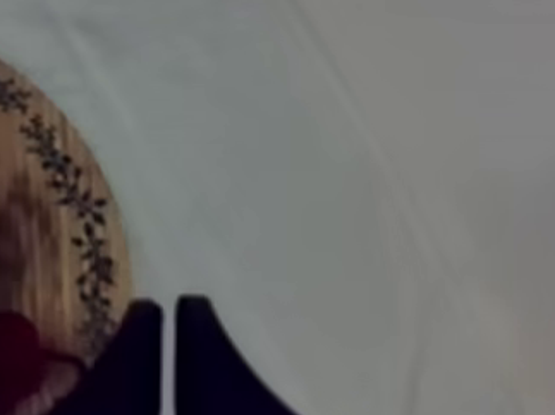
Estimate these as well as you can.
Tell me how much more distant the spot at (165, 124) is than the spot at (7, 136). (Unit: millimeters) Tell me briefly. That's about 67mm.
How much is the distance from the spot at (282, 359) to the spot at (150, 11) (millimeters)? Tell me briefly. The distance is about 255mm.
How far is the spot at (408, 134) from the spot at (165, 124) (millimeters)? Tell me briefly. My estimate is 205mm.
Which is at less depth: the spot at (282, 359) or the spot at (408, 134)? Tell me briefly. It looks like the spot at (282, 359) is nearer.
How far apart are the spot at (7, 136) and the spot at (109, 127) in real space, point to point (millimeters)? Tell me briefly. approx 68mm
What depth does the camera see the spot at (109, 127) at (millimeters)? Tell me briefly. Approximately 408mm.
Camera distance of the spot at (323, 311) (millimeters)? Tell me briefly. Approximately 463mm.
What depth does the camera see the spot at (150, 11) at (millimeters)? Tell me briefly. Estimated at 448mm.
